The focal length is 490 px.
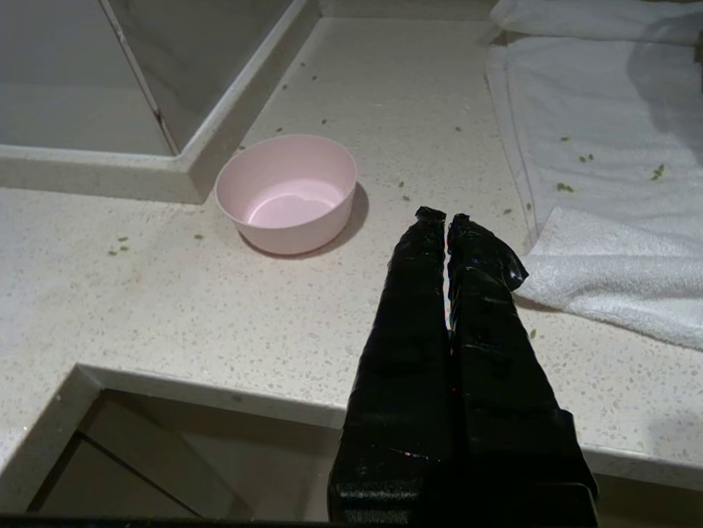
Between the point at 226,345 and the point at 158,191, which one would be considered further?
the point at 158,191

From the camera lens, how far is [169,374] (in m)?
0.362

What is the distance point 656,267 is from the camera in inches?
12.84

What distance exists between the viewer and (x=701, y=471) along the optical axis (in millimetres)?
271

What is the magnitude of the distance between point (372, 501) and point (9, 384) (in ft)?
1.308

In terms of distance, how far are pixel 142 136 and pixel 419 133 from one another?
0.869ft

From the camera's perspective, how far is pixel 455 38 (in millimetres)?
641

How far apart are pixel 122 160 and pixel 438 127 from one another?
309 millimetres

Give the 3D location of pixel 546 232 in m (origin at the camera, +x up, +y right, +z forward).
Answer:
(0.025, 0.149, 0.363)

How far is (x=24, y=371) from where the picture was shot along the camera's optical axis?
37.9cm

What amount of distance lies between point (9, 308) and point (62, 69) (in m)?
0.197

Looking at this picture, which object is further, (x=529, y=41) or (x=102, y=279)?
(x=529, y=41)

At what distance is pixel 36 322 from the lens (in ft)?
1.336

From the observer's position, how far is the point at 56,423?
36.8 centimetres

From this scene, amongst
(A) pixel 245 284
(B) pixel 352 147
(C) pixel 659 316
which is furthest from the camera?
(B) pixel 352 147

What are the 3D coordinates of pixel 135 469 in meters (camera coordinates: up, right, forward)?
(-0.189, -0.198, 0.465)

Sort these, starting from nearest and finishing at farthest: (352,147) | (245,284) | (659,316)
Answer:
(659,316), (245,284), (352,147)

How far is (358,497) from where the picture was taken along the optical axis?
0.067 meters

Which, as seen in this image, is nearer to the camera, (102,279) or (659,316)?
(659,316)

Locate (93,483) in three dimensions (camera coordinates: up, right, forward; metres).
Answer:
(-0.180, -0.211, 0.417)

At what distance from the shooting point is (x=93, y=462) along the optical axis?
16.24 inches

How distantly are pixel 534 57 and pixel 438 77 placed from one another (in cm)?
11.7

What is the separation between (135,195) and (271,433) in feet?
0.836
